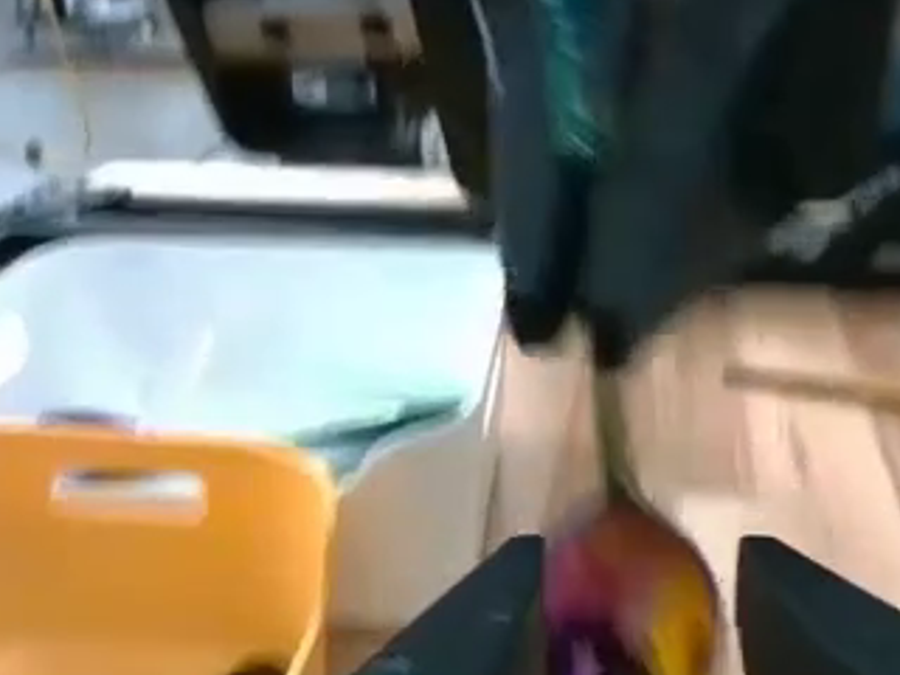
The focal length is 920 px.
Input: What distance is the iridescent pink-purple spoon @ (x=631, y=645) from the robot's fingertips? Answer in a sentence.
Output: The separation between the fingertips and the iridescent pink-purple spoon @ (x=631, y=645) measures 1.1 cm.
